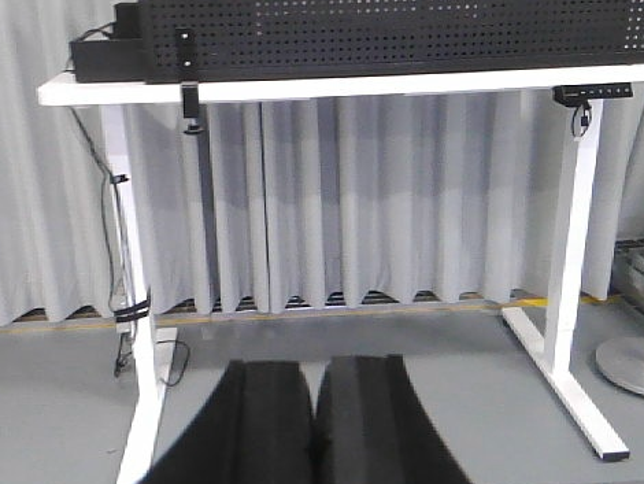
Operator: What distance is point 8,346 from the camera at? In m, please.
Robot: 1.92 m
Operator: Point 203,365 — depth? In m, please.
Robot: 1.84 m
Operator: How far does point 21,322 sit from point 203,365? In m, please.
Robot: 0.61 m
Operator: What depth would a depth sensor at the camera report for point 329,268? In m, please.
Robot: 2.06 m
